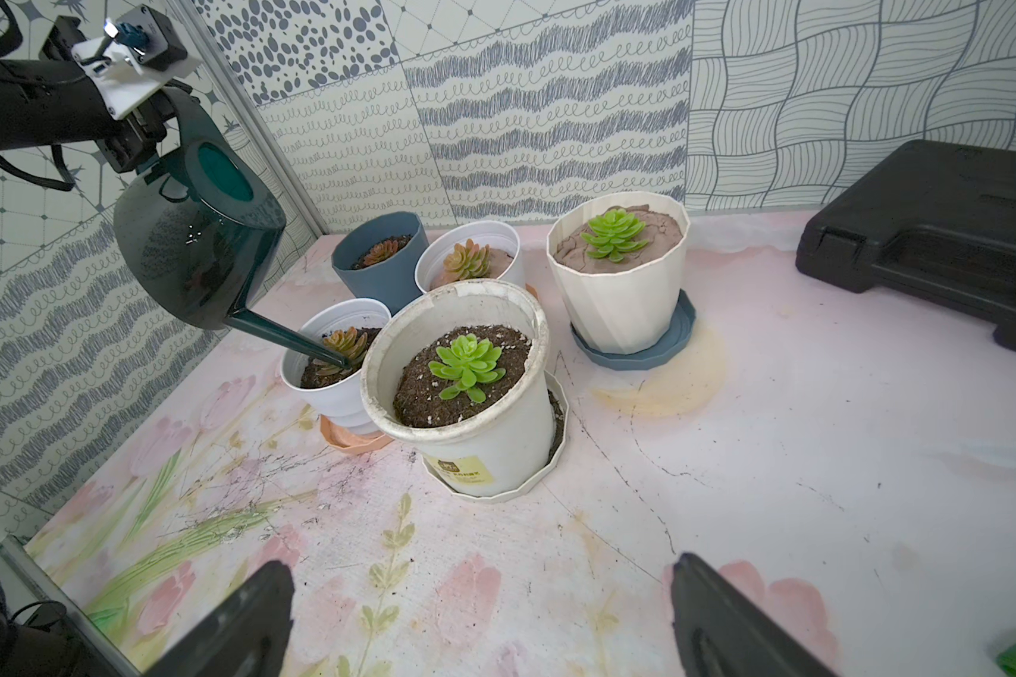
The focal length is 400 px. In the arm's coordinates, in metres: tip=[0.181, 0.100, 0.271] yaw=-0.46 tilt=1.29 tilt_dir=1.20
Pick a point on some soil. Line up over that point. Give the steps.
Soil: pixel (423, 410)
Spot straight below the gripper: below the image
Gap right in the image ≈ -0.096 m
Gap up in the image ≈ 0.185 m
Image right, in the arm's axes = (cos(yaw), sin(yaw)) = (cos(-0.46), sin(-0.46)) = (0.896, -0.444)
Image up, in the arm's axes = (-sin(yaw), cos(yaw)) = (0.444, 0.896)
Move = gap right · image right + gap up · image up = -0.096 · (0.896, -0.444) + 0.185 · (0.444, 0.896) = (-0.004, 0.208) m
New position = tip + move = (0.181, 0.100) + (-0.004, 0.208) = (0.177, 0.308) m
Distance to move = √((-0.004)² + 0.208²) = 0.208 m
Lined up before the move (within 0.02 m)? 0.208 ≥ 0.02, so no
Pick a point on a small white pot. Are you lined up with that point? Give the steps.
Small white pot: pixel (621, 306)
Spot straight below the gripper: below the image
Gap right in the image ≈ 0.093 m
Gap up in the image ≈ 0.274 m
Image right, in the arm's axes = (cos(yaw), sin(yaw)) = (cos(-0.46), sin(-0.46)) = (0.896, -0.444)
Image up, in the arm's axes = (-sin(yaw), cos(yaw)) = (0.444, 0.896)
Move = gap right · image right + gap up · image up = 0.093 · (0.896, -0.444) + 0.274 · (0.444, 0.896) = (0.205, 0.204) m
New position = tip + move = (0.181, 0.100) + (0.205, 0.204) = (0.386, 0.304) m
Distance to move = √(0.205² + 0.204²) = 0.289 m
Lined up (within 0.02 m)? 0.289 ≥ 0.02, so no
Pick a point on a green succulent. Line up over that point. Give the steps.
Green succulent: pixel (614, 226)
Spot straight below the gripper: below the image
Gap right in the image ≈ 0.103 m
Gap up in the image ≈ 0.335 m
Image right, in the arm's axes = (cos(yaw), sin(yaw)) = (cos(-0.46), sin(-0.46)) = (0.896, -0.444)
Image up, in the arm's axes = (-sin(yaw), cos(yaw)) = (0.444, 0.896)
Move = gap right · image right + gap up · image up = 0.103 · (0.896, -0.444) + 0.335 · (0.444, 0.896) = (0.241, 0.254) m
New position = tip + move = (0.181, 0.100) + (0.241, 0.254) = (0.422, 0.354) m
Distance to move = √(0.241² + 0.254²) = 0.350 m
Lined up before the move (within 0.02 m)? 0.350 ≥ 0.02, so no
